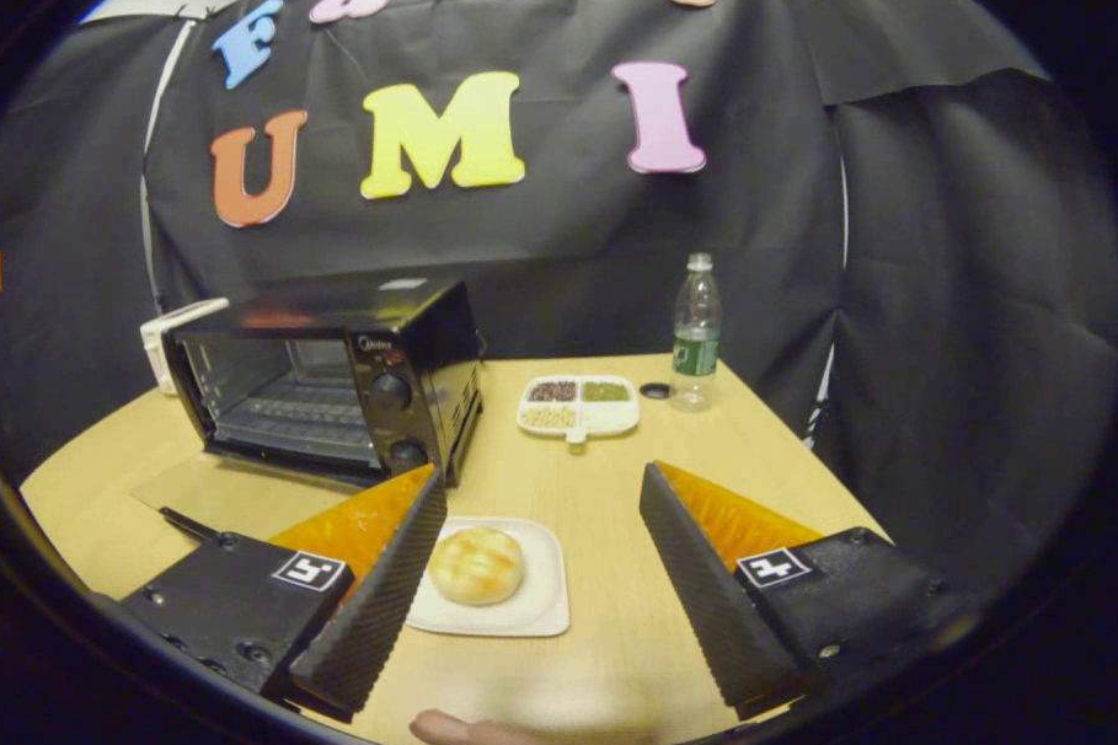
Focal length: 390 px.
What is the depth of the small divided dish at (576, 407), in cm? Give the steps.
True span ≈ 16.2 cm
Opposite edges: (518, 408), (638, 408)
Span in the image = 638 - 518 = 120 px
Depth = focal length × true span / span in the image = 390 × 16.2 / 120 = 52.6 cm
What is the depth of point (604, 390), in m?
0.555
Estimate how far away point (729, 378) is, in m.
0.568
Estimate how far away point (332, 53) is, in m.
0.646
